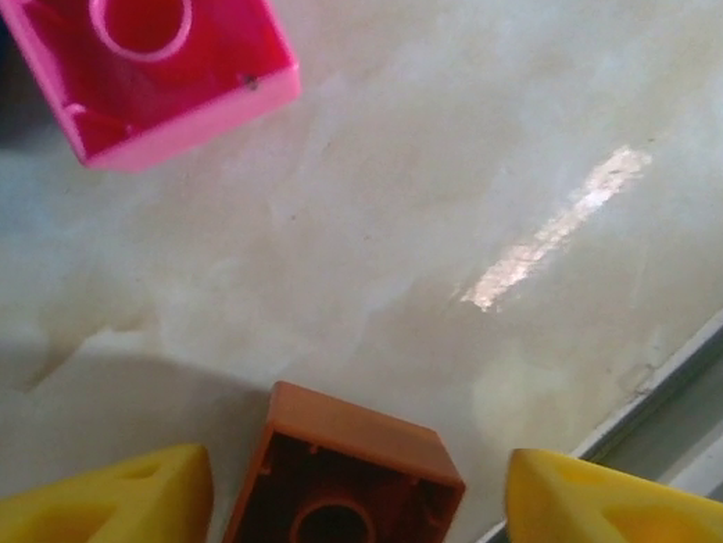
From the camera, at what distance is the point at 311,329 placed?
100 millimetres

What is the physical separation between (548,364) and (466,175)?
0.130 feet

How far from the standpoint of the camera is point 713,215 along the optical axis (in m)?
0.104

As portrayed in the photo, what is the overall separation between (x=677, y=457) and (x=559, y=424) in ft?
0.087

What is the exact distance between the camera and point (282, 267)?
9.8 centimetres

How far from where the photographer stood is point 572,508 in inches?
2.73

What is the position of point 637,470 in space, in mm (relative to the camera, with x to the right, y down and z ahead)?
(56, 40, 110)

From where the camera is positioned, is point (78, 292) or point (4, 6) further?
point (78, 292)

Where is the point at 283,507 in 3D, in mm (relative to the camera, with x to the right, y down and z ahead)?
(-13, 39, 90)

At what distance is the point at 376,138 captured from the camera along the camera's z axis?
0.097 metres

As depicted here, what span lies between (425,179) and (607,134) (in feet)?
0.114

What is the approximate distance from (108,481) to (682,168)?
0.111 m

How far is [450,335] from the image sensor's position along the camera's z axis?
0.337 feet

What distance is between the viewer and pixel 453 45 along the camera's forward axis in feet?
0.314

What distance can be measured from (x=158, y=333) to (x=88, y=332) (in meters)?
0.013

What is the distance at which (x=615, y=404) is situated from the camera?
10.8cm

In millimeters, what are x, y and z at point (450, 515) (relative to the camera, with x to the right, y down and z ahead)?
(13, 37, 81)

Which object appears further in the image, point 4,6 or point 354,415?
point 354,415

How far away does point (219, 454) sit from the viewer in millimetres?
102
